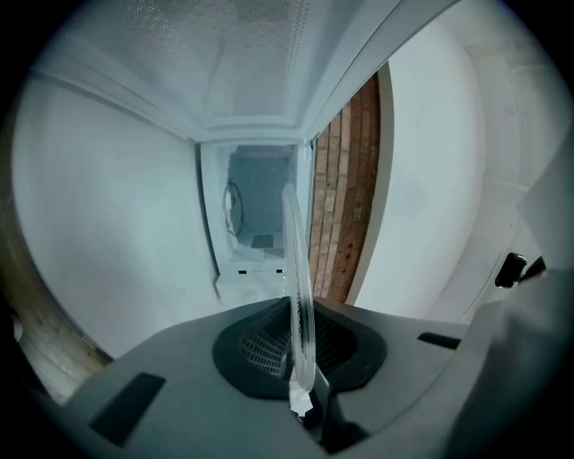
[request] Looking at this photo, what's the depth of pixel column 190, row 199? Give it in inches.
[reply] 10.7 inches.
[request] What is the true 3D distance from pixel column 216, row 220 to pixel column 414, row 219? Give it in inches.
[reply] 38.5 inches.
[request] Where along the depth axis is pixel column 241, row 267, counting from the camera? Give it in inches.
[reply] 13.8 inches.
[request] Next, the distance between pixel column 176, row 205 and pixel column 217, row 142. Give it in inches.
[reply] 6.8 inches.
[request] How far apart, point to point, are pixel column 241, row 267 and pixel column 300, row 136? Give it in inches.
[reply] 13.7 inches.
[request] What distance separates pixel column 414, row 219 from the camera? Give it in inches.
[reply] 25.0 inches.
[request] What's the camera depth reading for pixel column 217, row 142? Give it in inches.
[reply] 10.6 inches.
